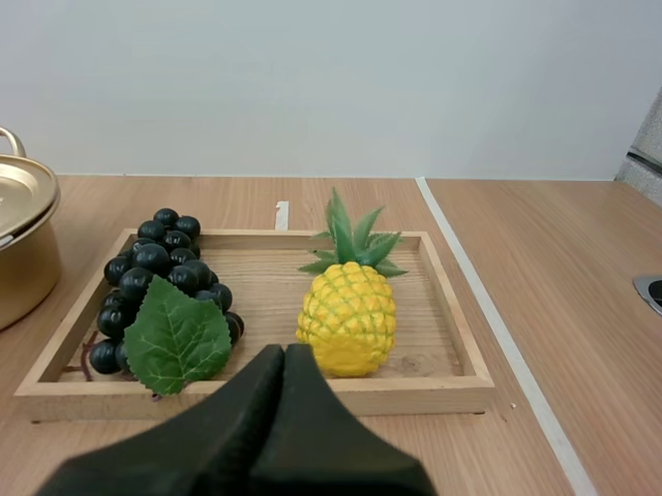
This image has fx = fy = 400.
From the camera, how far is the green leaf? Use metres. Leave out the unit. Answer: 0.215
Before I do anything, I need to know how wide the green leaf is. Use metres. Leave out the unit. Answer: 0.054
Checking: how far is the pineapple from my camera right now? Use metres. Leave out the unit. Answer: 0.218
